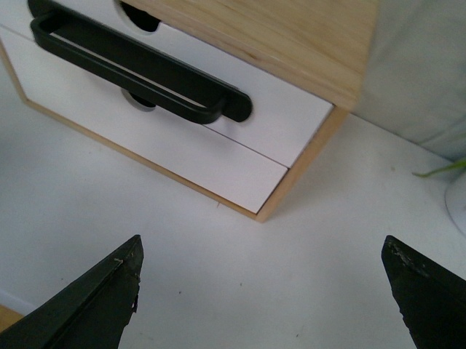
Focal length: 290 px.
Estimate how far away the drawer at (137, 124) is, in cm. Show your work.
Physical size ≈ 31.8 cm
Edges: (11, 62), (272, 190)
Apparent size = √((272 − 11)² + (190 − 62)²) = 291 px
Distance from the camera = focal length × physical size / apparent size = 290 × 31.8 / 291 = 31.7 cm
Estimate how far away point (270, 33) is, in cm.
21.6
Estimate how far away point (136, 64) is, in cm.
22.9
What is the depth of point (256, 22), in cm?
22.0
